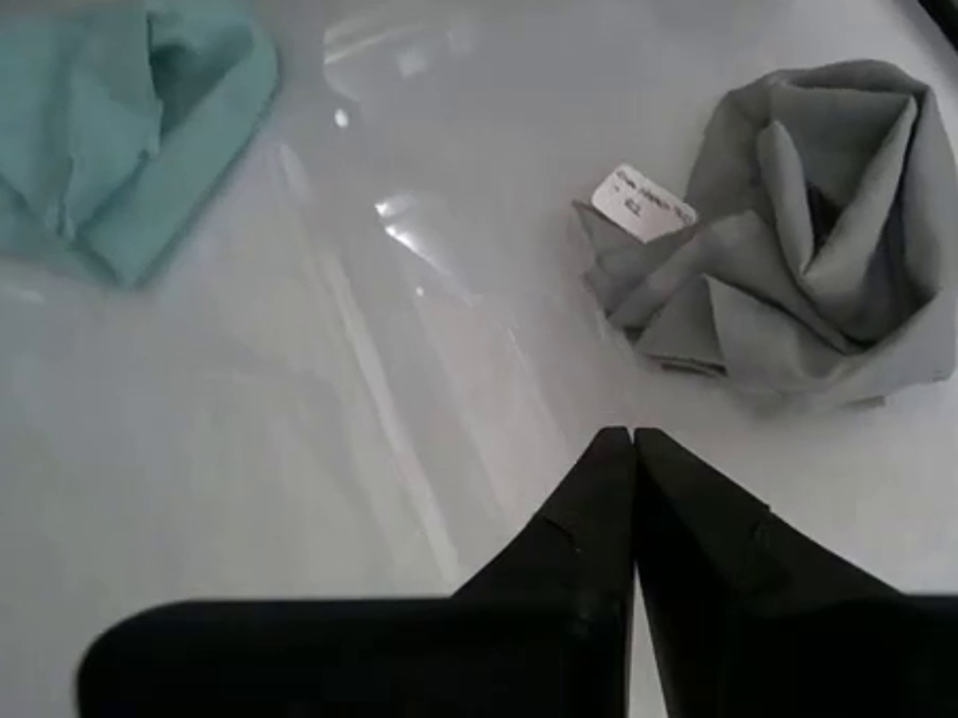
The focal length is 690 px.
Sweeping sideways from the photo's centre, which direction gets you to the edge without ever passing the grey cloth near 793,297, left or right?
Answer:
left
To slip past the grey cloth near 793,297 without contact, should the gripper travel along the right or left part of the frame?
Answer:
left
